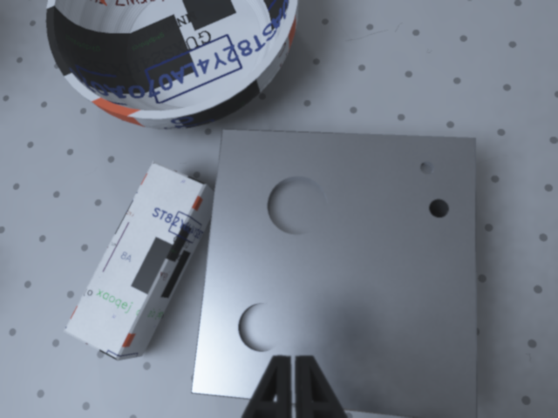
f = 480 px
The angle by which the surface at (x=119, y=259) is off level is 0°.
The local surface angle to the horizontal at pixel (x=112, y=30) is 43°.
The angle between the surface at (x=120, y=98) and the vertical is 38°.
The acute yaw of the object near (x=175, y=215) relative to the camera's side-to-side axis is 65°.
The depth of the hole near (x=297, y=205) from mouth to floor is 0.2 inches.
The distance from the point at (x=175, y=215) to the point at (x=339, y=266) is 2.4 inches.
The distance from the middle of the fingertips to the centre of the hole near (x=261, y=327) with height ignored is 0.6 inches.
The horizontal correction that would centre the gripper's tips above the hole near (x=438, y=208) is 2.6 inches.
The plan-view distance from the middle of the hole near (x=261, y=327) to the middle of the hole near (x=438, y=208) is 2.7 inches.
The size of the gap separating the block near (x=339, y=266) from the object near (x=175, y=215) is 0.2 inches.
